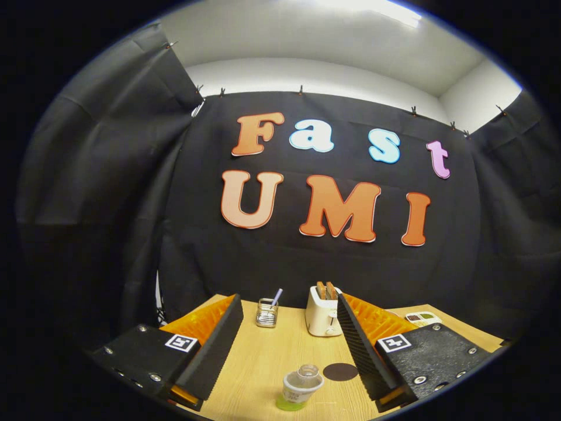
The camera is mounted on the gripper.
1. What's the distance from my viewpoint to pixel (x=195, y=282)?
85.8 cm
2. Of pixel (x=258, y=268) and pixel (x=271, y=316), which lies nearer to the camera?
Pixel (x=271, y=316)
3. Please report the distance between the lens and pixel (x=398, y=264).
75.4 cm
